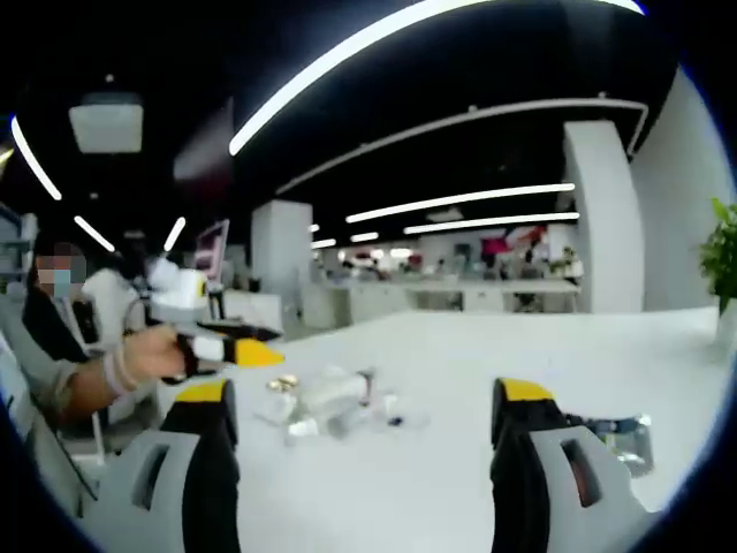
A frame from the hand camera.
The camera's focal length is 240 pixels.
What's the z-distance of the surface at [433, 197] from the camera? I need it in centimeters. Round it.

456 cm, roughly.

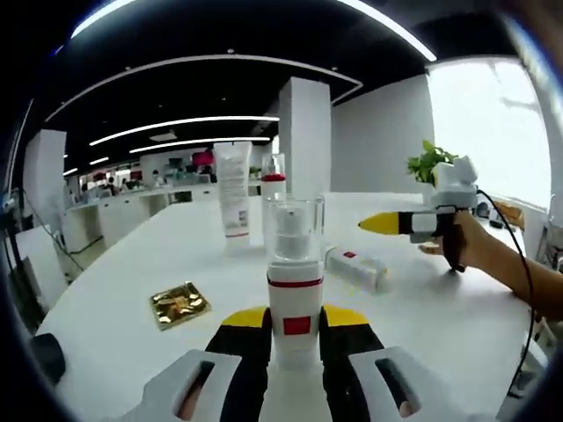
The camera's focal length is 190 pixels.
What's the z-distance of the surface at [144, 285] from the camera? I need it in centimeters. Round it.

19 cm, roughly.

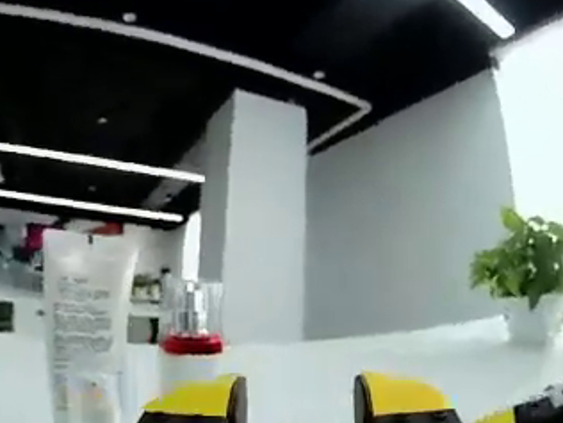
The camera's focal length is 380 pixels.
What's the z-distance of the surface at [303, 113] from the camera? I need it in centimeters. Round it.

348 cm, roughly.

